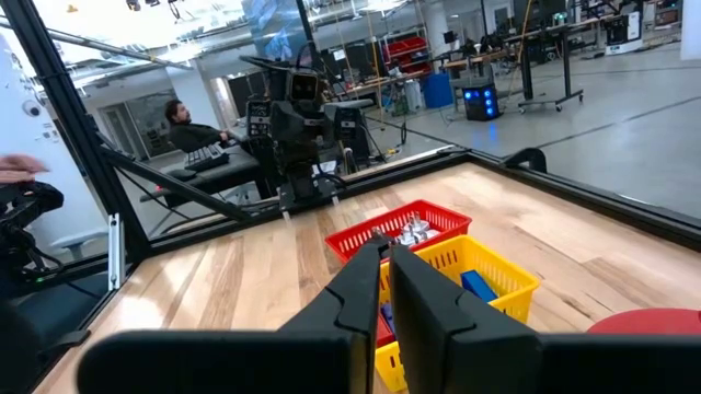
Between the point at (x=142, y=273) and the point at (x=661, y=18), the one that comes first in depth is the point at (x=142, y=273).
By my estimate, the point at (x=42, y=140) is 3.66 m from the camera.
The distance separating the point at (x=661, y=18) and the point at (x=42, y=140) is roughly 7.77 m.
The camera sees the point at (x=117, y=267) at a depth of 0.64 m.
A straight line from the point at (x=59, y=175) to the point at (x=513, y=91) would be 5.54 m long.
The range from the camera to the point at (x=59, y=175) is 3.69 m.
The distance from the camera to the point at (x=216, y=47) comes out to 4.25 m.
